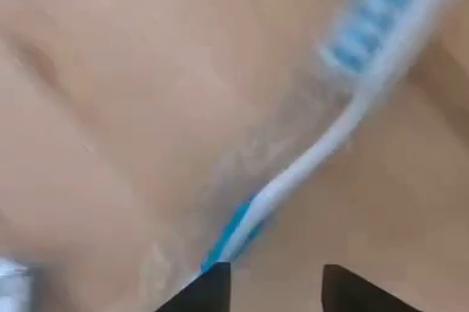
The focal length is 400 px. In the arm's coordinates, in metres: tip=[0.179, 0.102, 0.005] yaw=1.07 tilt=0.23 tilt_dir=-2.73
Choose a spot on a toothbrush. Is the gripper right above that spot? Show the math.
Toothbrush: pixel (385, 28)
Going straight down, the gripper lands at: (290, 255)
Error right in the picture ≈ 0.025 m
Error up in the picture ≈ 0.066 m
Picture right, in the arm's axes = (cos(yaw), sin(yaw)) = (cos(1.07), sin(1.07)) = (0.480, 0.877)
Picture up, in the arm's axes = (-sin(yaw), cos(yaw)) = (-0.877, 0.480)
Move = error right × picture right + error up × picture up = 0.025 × (0.480, 0.877) + 0.066 × (-0.877, 0.480) = (-0.046, 0.054) m
Goal = tip + move = (0.179, 0.102) + (-0.046, 0.054) = (0.133, 0.156) m
Length of the move = √((-0.046)² + 0.054²) = 0.071 m
Lined up (within 0.02 m)? 0.071 ≥ 0.02, so no
